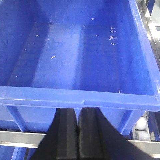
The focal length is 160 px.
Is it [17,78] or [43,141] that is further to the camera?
[17,78]

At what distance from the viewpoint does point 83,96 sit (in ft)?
0.764

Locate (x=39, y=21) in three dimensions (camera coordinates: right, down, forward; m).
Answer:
(-0.161, -0.233, 0.646)

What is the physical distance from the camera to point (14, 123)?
1.126 ft

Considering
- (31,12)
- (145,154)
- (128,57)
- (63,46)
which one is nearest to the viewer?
(145,154)

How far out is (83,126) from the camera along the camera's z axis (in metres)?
0.093

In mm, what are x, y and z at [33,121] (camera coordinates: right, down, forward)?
(-90, 81, 327)

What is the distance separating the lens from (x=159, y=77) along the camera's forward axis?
254 mm

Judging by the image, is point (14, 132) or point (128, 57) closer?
point (14, 132)

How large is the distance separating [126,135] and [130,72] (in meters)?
0.138

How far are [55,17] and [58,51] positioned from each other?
0.173 m

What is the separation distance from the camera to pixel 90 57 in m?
0.533

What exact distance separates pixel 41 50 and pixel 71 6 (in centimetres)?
20.4

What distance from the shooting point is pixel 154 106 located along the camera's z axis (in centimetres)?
22.8

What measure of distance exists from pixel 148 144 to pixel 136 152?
12.47 inches

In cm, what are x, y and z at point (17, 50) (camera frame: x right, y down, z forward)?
(-19.4, -9.2, 51.4)

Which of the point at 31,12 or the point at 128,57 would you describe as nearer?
the point at 128,57

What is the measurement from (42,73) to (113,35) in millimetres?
300

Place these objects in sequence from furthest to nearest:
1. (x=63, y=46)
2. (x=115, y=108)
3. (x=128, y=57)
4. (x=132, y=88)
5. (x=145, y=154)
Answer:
1. (x=63, y=46)
2. (x=128, y=57)
3. (x=132, y=88)
4. (x=115, y=108)
5. (x=145, y=154)

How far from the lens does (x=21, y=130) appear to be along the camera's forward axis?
351 mm

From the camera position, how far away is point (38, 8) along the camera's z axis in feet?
2.009

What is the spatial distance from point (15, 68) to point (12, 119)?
0.683 feet

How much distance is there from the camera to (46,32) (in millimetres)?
613
